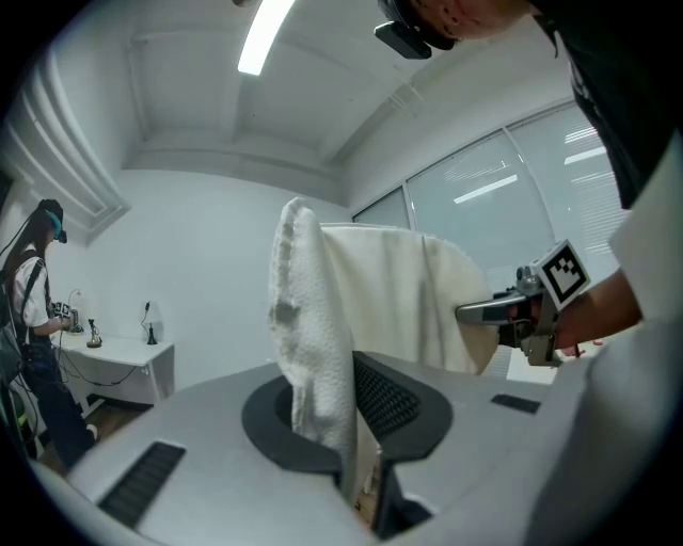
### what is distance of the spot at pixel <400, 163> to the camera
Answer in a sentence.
From the lens, the spot at pixel <400, 163> is about 5.7 feet away.

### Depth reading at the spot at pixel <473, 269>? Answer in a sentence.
The spot at pixel <473, 269> is at a depth of 0.7 feet.

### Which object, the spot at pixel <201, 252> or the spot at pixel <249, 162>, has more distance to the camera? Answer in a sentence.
Of the spot at pixel <201, 252> and the spot at pixel <249, 162>, the more distant from the viewpoint is the spot at pixel <249, 162>.

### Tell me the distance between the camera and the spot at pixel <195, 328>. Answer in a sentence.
The spot at pixel <195, 328> is at a depth of 3.9 feet.

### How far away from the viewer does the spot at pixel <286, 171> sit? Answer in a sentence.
The z-distance from the camera to the spot at pixel <286, 171> is 7.1 feet.

